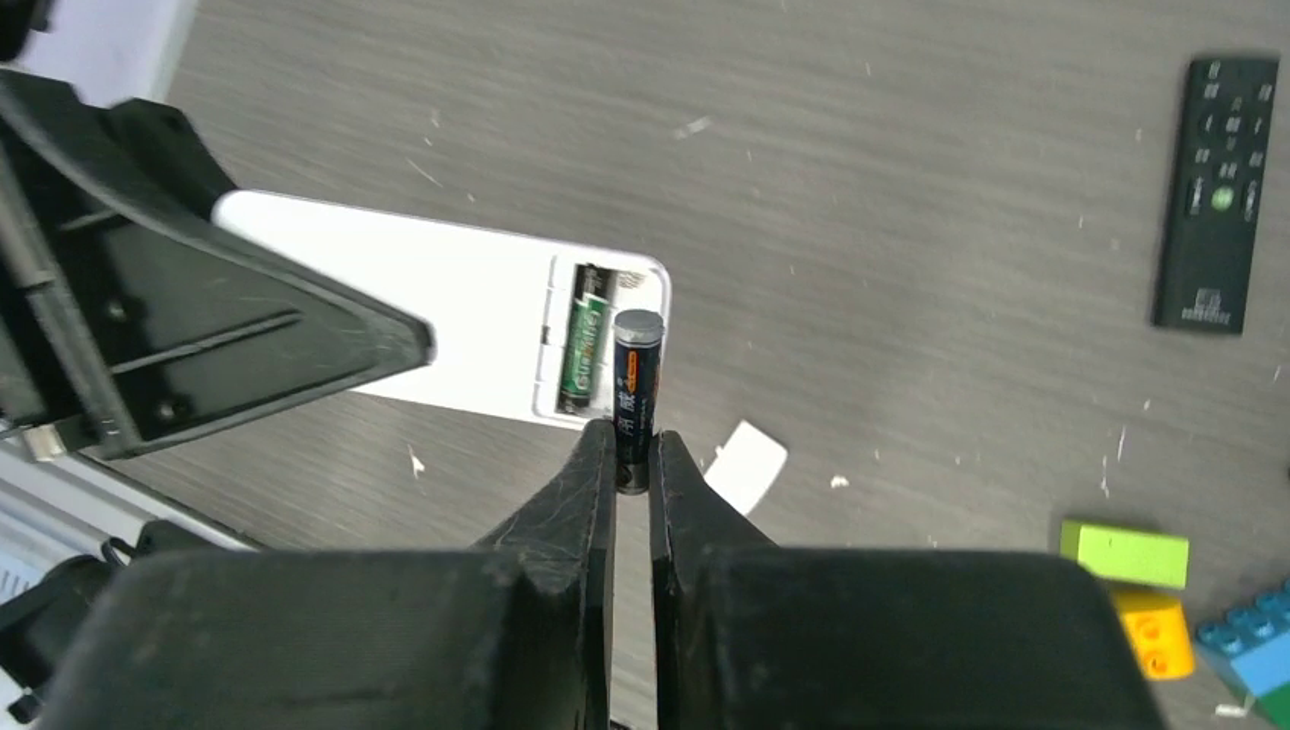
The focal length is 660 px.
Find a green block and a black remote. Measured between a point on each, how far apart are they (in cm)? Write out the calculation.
Green block: pixel (1131, 555), depth ≈ 33.4 cm
Black remote: pixel (1207, 251), depth ≈ 34.4 cm
Offset across the image ≈ 16.5 cm
Depth offset = 34.4 - 33.4 = 1.0 cm
Straight-line distance = sqrt(offset across the image^2 + depth offset^2) = sqrt(16.5^2 + 1.0^2) = 16.5 cm
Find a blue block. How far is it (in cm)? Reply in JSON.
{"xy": [1243, 642], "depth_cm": 32.2}
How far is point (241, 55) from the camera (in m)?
0.503
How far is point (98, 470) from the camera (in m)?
0.511
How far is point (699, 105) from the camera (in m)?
0.422
